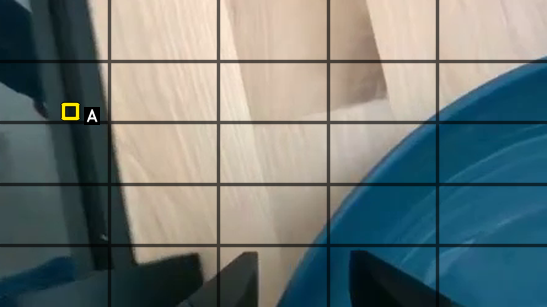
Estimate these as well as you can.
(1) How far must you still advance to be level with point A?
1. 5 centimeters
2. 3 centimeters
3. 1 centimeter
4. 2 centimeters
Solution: 2
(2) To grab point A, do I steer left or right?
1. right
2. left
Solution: 2
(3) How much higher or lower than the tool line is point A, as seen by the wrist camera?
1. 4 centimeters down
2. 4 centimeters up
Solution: 2
